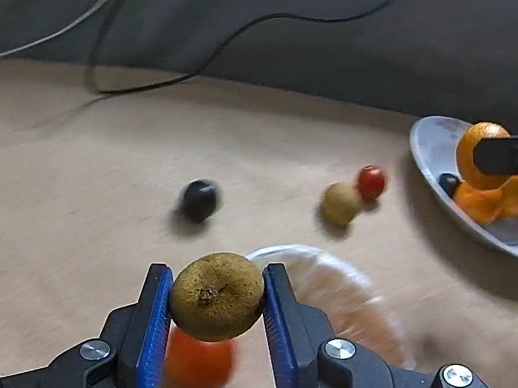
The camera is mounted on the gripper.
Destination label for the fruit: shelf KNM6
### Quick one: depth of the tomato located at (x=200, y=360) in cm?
The camera sees the tomato located at (x=200, y=360) at a depth of 14 cm.

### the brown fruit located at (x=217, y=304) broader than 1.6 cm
yes

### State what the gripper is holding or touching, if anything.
The gripper is holding a round, brownish-yellow fruit between its two fingers.

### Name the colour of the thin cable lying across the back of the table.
Black

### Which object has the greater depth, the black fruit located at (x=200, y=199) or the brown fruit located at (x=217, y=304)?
Of the pair the black fruit located at (x=200, y=199) and the brown fruit located at (x=217, y=304), the one farther out is the black fruit.

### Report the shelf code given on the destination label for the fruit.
The fruit should go to shelf KNM6.

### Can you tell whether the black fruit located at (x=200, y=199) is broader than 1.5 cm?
yes

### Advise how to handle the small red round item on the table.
Grip it gently, as squeezing too hard could crush it.

